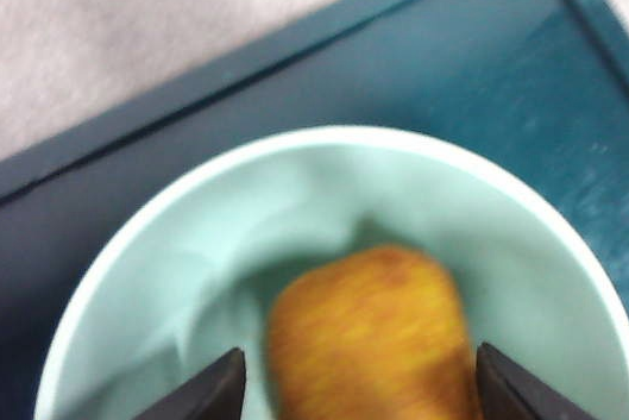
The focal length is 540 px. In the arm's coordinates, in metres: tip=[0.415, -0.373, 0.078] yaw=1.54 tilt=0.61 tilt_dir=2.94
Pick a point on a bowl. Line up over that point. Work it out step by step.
Bowl: pixel (331, 201)
Where the gripper would land: (367, 361)
Error right in the picture ≈ -0.007 m
Error up in the picture ≈ 0.042 m
Picture right, in the arm's axes = (cos(yaw), sin(yaw)) = (cos(1.54), sin(1.54)) = (0.031, 1.000)
Picture up, in the arm's axes = (-sin(yaw), cos(yaw)) = (-1.000, 0.031)
Move = error right * picture right + error up * picture up = -0.007 * (0.031, 1.000) + 0.042 * (-1.000, 0.031) = (-0.042, -0.006) m
Target = tip + move = (0.415, -0.373) + (-0.042, -0.006) = (0.373, -0.379) m
Distance to move = sqrt((-0.042)^2 + (-0.006)^2) = 0.042 m
Lined up before the move (within 0.02 m)? 0.042 >= 0.02, so no
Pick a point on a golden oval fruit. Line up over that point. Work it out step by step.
Golden oval fruit: pixel (376, 380)
Where the gripper would land: (367, 361)
Error right in the picture ≈ 0.001 m
Error up in the picture ≈ -0.004 m
Picture right, in the arm's axes = (cos(yaw), sin(yaw)) = (cos(1.54), sin(1.54)) = (0.031, 1.000)
Picture up, in the arm's axes = (-sin(yaw), cos(yaw)) = (-1.000, 0.031)
Move = error right * picture right + error up * picture up = 0.001 * (0.031, 1.000) + (-0.004) * (-1.000, 0.031) = (0.004, 0.001) m
Target = tip + move = (0.415, -0.373) + (0.004, 0.001) = (0.419, -0.372) m
Distance to move = sqrt(0.004^2 + 0.001^2) = 0.004 m
Lined up before the move (within 0.02 m)? 0.004 < 0.02, so yes
